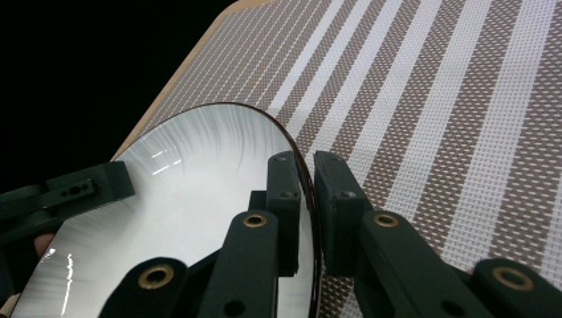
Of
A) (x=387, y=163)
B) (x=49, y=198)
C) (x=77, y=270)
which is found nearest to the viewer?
(x=387, y=163)

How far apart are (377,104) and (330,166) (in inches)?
2.38

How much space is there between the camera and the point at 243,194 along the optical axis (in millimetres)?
146

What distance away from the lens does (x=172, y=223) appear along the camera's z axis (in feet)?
0.555

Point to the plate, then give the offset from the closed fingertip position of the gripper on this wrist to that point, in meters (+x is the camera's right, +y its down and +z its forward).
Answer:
(200, 179), offset (-0.056, 0.006, 0.060)

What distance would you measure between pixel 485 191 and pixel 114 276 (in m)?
0.192

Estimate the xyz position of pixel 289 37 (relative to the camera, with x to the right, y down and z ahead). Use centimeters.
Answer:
(0.7, -8.9, 21.2)

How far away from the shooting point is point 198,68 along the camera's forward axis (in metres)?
0.274

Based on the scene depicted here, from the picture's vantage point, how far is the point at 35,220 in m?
0.150

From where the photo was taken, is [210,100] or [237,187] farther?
[210,100]

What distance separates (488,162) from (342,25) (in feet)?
0.416

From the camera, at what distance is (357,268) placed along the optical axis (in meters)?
0.074

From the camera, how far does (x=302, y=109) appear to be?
0.530 ft

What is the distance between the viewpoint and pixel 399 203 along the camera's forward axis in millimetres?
105

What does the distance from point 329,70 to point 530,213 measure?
11.6 centimetres

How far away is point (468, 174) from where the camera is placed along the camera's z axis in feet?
0.322

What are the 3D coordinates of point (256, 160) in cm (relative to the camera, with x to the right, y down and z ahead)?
(-1.2, 0.1, 14.8)
